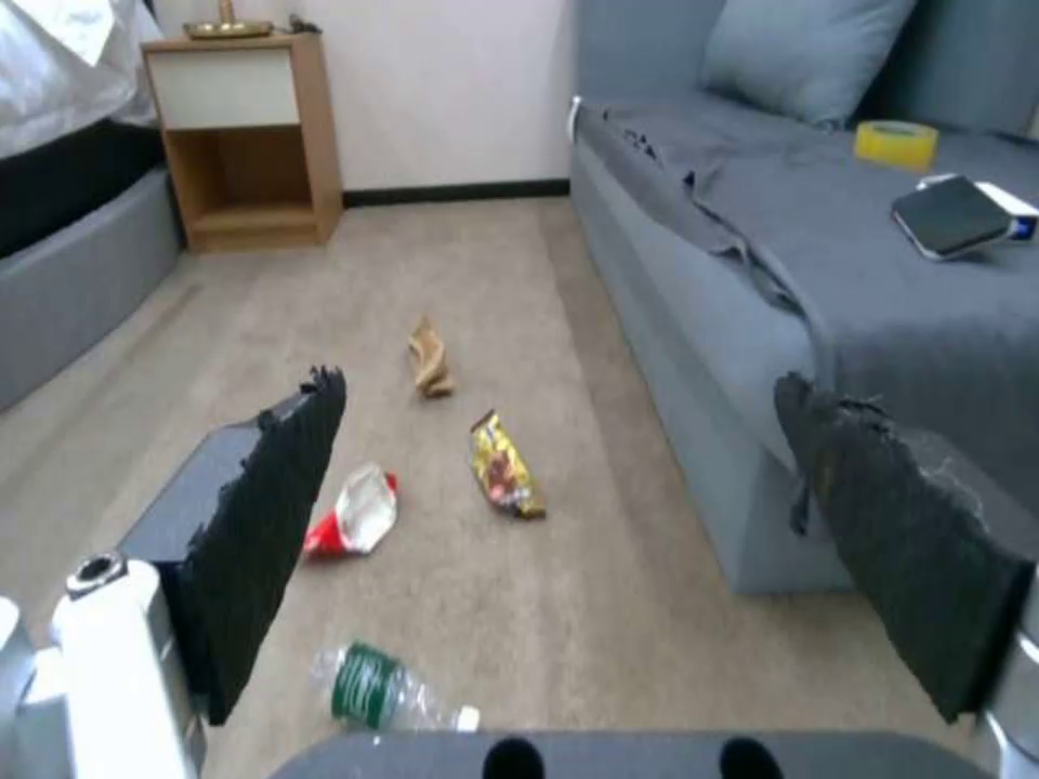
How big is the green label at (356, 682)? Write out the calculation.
Physical size ≈ 5.3 cm
Endpoints: (337, 676), (387, 693)
Size in the image = √((387 − 337)² + (693 − 676)²) = 53 px
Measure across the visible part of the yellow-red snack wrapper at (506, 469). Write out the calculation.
Physical size ≈ 7.2 cm
Endpoints: (480, 484), (522, 461)
Size in the image = √((522 − 480)² + (484 − 461)²) = 48 px
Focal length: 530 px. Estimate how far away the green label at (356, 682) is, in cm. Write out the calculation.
Depth = focal length × physical size / size in the image = 530 × 5.3 / 53 = 53.0 cm
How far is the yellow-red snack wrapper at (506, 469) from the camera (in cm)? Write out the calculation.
Depth = focal length × physical size / size in the image = 530 × 7.2 / 48 = 79.5 cm
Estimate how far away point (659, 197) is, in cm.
85.8
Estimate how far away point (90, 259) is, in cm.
116.7
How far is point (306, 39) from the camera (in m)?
1.54
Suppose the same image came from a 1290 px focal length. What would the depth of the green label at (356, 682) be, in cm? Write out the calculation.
Depth = focal length × physical size / size in the image = 1290 × 5.3 / 53 = 129.0 cm
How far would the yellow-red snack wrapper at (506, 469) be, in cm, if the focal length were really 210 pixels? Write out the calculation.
Depth = focal length × physical size / size in the image = 210 × 7.2 / 48 = 31.5 cm
